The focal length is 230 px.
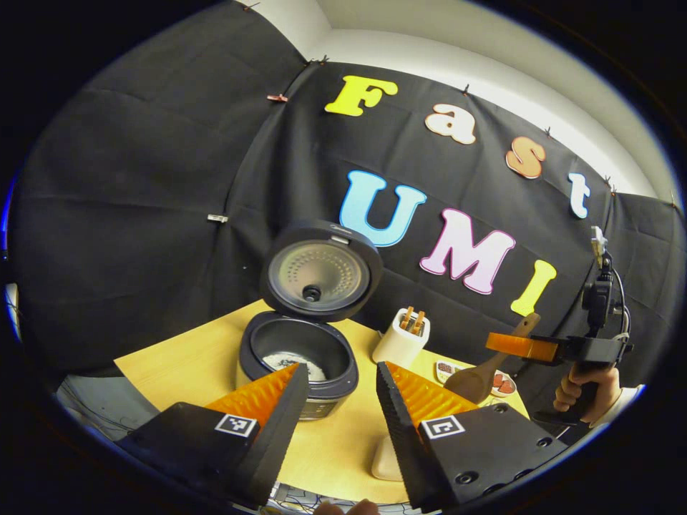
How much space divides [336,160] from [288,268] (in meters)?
0.718

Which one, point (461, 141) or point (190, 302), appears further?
point (190, 302)

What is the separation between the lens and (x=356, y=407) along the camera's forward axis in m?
0.434

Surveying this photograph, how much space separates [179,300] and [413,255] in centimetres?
105.7

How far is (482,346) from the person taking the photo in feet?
2.902

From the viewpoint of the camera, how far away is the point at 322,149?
0.953 meters

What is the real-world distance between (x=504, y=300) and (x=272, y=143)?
1.367m

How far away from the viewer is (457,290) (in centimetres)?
89.0

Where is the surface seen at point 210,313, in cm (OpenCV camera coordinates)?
(-70.7, 33.1, 104.6)

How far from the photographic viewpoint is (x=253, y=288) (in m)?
1.071

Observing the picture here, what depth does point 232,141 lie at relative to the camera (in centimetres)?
81.0

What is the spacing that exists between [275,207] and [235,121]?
0.503 meters

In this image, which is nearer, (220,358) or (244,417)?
(244,417)

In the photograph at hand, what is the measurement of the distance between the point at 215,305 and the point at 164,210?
59.6 cm

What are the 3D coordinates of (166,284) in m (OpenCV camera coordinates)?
(-0.740, 0.121, 0.752)

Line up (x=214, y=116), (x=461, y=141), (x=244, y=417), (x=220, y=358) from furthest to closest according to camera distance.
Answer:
1. (x=461, y=141)
2. (x=214, y=116)
3. (x=220, y=358)
4. (x=244, y=417)

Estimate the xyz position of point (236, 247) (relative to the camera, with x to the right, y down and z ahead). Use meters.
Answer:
(-0.509, -0.054, 1.022)

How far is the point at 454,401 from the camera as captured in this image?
0.079 m

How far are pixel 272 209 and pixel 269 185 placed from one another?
137 millimetres

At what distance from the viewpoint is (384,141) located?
34.97 inches

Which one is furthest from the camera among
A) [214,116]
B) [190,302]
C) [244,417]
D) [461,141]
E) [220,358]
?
[190,302]

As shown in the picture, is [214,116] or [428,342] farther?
[428,342]

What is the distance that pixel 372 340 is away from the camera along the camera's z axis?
0.816 m
